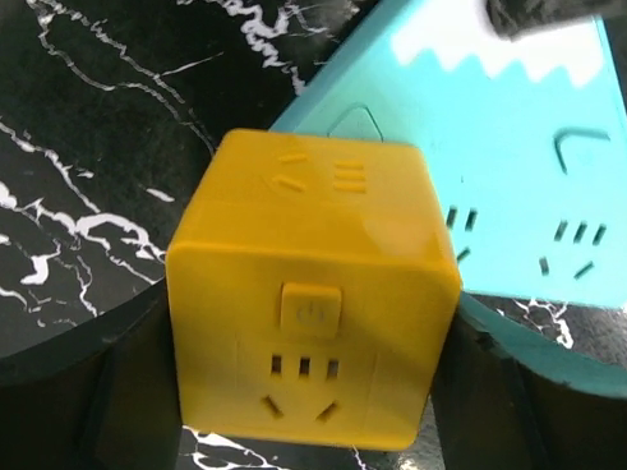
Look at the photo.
Q1. Tell me the depth offset from the yellow cube plug adapter at (314, 302) to pixel (482, 187). I need it in centimetres. Number only.
A1. 5.1

Q2. how far away is pixel (212, 199) from the camera in this shot
I need it in centimetres. Number only.
A2. 10.5

Q3. From the camera's point of view, is pixel (210, 469) or the teal power strip at (522, 178) farther away?
A3. pixel (210, 469)

Q4. Determine the distance from pixel (482, 187) to pixel (556, 469). I need it in centimetres. Number only.
A4. 9.6

Q5. Is pixel (442, 468) more in the foreground than pixel (339, 10)? Answer yes or no.
A5. no

Q6. Distance of pixel (556, 469) from the lens, in centimetres? Number only.
A6. 6.6

Q7. Distance of pixel (101, 219) from the lens, in centimetres? Number only.
A7. 19.3

